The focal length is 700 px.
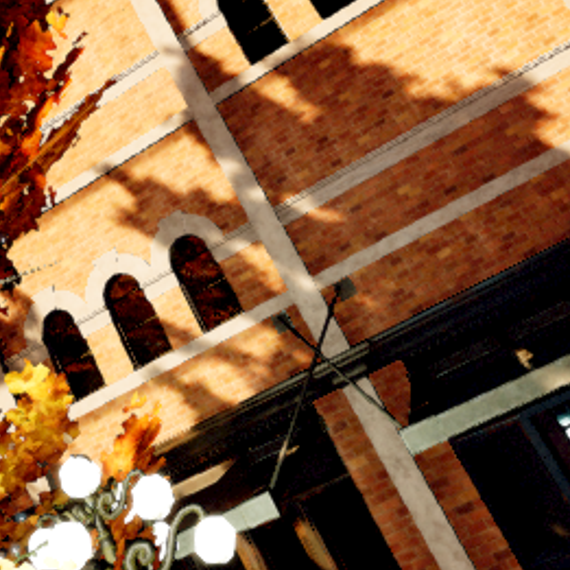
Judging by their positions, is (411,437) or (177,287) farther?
(177,287)

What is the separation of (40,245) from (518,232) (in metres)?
5.60

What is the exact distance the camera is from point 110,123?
335 inches

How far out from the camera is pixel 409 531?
803 centimetres

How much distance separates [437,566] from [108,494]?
4735 mm

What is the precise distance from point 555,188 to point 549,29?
1.69 m

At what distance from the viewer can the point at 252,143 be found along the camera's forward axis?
8.22 meters

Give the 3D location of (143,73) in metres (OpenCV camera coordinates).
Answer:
(-1.80, -2.70, 8.42)

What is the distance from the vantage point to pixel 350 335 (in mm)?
8084

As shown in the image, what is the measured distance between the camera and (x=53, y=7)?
8640mm

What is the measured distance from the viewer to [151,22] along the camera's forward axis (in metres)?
8.24

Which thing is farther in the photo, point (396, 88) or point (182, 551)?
point (396, 88)

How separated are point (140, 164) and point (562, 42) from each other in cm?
484

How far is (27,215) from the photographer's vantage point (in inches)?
265

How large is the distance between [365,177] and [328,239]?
80cm

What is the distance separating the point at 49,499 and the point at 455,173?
5.33 meters

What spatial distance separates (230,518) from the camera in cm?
529

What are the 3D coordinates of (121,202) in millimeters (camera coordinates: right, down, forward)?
(-2069, -1053, 8510)

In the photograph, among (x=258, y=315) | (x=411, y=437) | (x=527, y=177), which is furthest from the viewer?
(x=258, y=315)

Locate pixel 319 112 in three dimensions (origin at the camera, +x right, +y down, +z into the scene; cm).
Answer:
(37, -202, 808)

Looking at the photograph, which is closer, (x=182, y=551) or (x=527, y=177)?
(x=182, y=551)

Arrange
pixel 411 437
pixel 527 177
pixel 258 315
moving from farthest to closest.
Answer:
pixel 258 315 > pixel 527 177 > pixel 411 437

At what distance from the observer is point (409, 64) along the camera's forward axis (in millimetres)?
7913
